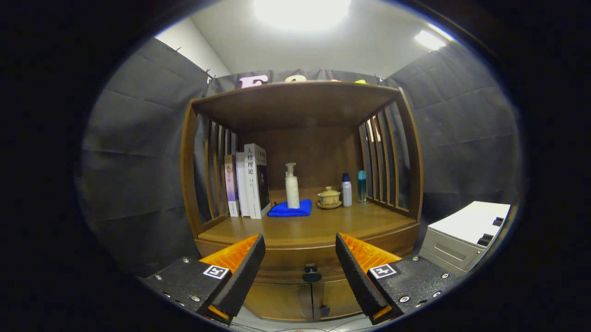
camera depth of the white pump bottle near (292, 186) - 531 mm
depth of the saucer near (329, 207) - 517 mm
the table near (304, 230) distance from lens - 351 mm
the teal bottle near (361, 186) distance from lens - 552 mm
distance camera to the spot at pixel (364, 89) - 307 mm
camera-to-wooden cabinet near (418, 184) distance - 277 mm
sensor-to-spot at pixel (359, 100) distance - 375 mm
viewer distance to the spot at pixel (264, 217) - 468 mm
